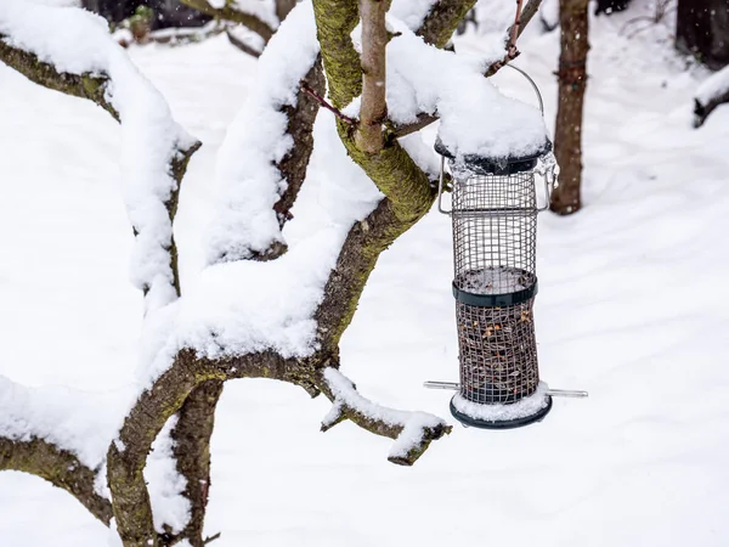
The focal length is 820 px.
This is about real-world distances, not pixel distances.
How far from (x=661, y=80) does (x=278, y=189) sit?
32.9 ft

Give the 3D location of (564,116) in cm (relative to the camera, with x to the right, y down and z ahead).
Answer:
(176, -139, 727)

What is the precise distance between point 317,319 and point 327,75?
852mm

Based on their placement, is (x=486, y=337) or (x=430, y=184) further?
(x=486, y=337)

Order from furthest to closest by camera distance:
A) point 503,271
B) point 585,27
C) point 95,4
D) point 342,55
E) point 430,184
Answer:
point 95,4, point 585,27, point 503,271, point 430,184, point 342,55

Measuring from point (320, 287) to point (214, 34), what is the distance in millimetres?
12850

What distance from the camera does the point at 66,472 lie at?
3.04 metres

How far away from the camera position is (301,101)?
289cm

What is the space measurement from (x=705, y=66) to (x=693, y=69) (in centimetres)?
16

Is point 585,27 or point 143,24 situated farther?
point 143,24

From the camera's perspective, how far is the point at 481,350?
9.43 ft

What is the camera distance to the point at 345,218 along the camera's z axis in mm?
2316

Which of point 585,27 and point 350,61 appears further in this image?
point 585,27

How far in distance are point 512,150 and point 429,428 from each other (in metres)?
0.74

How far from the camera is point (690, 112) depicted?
31.2ft

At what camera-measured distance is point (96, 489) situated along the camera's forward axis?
3129 millimetres

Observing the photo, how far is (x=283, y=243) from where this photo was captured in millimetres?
2965

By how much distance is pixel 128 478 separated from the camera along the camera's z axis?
2895 mm

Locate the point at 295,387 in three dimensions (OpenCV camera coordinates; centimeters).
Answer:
(-48, 80, 579)

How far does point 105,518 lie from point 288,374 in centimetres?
126

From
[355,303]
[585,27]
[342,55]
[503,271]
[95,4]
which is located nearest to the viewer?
[342,55]

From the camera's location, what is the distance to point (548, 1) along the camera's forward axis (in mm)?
13367

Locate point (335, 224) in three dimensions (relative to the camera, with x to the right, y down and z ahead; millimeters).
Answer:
(-83, -142, 2383)
